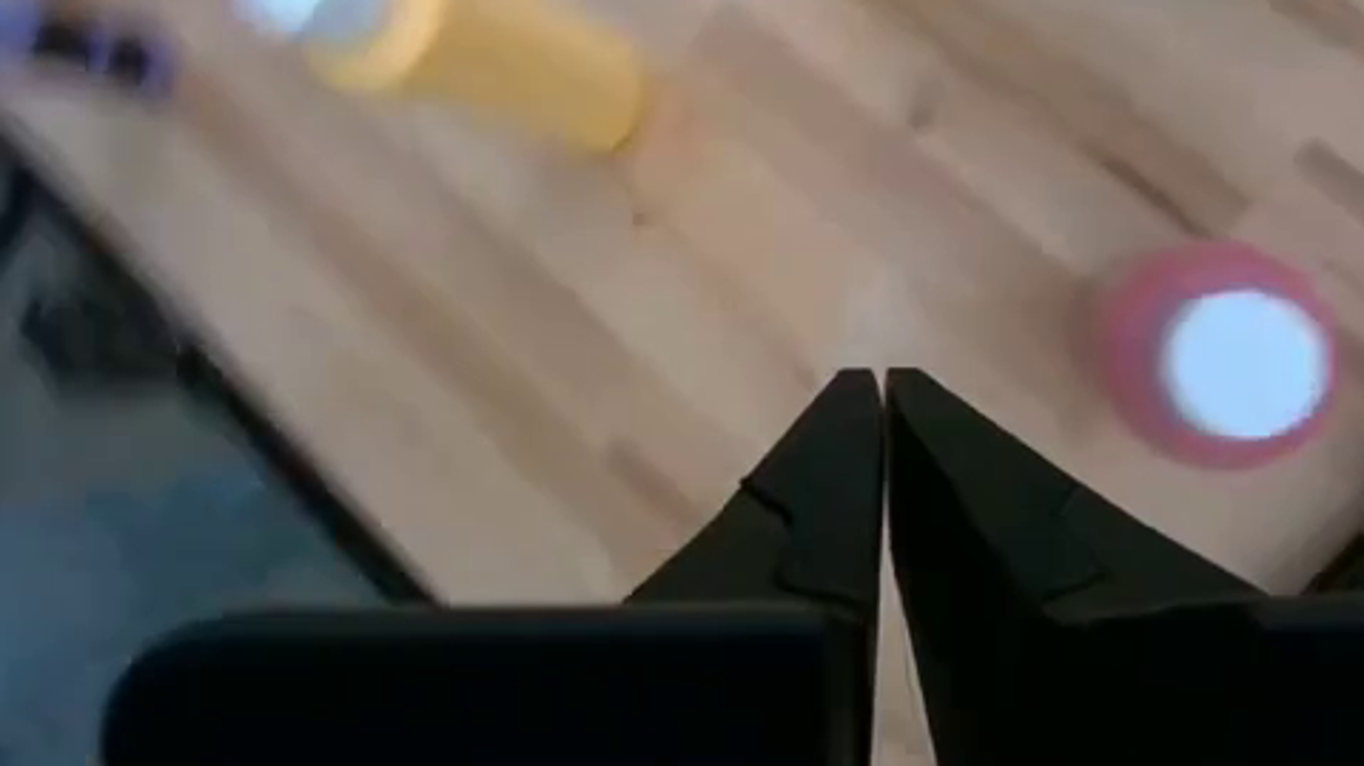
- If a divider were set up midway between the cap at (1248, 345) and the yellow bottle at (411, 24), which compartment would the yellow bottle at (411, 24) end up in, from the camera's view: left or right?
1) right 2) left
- 2
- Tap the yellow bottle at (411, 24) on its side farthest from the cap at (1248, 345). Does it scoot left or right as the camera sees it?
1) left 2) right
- 2
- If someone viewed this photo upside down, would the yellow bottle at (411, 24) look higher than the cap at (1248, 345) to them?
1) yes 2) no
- 2
